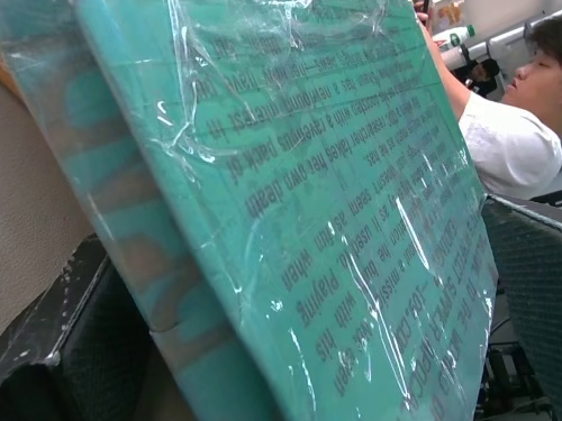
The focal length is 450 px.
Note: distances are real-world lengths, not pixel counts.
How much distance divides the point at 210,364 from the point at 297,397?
13 millimetres

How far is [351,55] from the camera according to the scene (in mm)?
118

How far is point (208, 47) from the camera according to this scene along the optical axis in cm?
7.0

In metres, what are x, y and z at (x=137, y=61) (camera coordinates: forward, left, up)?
(0.058, 0.019, 0.020)

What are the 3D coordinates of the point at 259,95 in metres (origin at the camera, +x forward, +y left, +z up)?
(0.076, 0.004, 0.020)

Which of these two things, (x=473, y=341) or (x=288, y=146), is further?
(x=473, y=341)

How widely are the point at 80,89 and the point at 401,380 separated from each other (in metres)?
0.074

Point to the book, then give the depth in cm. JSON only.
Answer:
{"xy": [319, 150], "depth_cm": 8.7}

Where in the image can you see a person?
[510,139]

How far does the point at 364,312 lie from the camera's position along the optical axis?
80 mm

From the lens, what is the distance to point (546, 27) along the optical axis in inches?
36.72

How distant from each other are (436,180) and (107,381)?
0.116m

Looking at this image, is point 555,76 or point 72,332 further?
point 555,76

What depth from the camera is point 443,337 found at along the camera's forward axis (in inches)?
4.28

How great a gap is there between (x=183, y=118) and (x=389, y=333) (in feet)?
0.185

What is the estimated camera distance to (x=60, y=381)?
0.061m

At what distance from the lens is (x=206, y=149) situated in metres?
0.062

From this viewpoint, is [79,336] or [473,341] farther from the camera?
[473,341]

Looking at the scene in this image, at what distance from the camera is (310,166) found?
0.083 m
